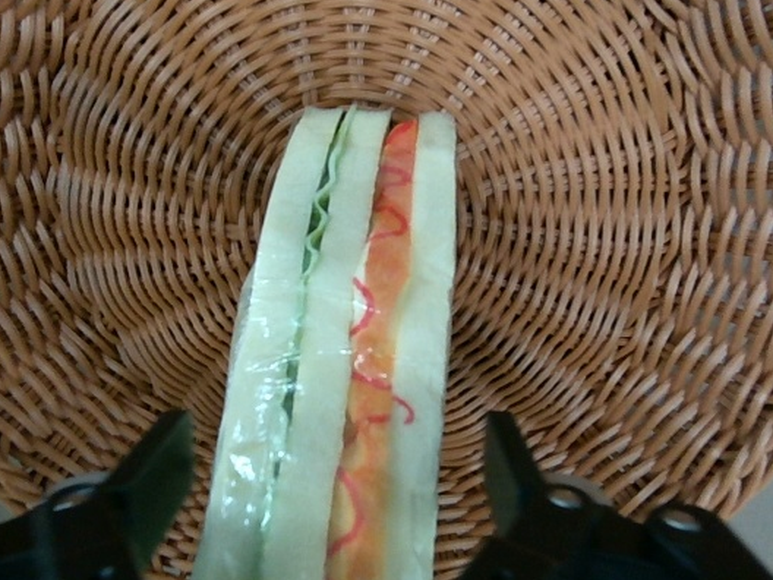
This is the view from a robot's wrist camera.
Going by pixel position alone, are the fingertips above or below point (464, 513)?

The fingertips appear above point (464, 513) in the camera image.

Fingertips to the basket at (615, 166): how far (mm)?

Distance is 119 millimetres.

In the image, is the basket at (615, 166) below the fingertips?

No.

